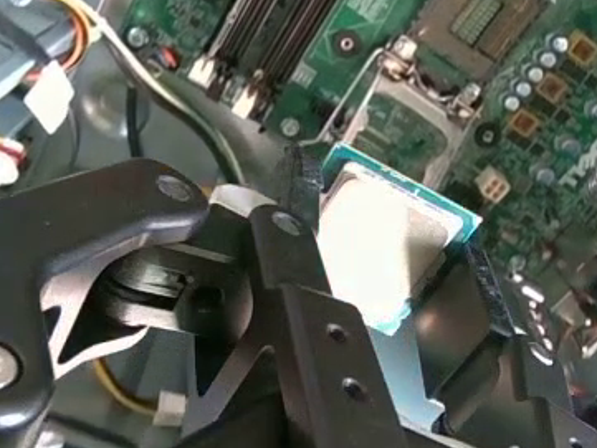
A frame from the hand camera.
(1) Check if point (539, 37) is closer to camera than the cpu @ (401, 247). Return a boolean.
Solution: false
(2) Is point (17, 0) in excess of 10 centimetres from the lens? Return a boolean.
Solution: true
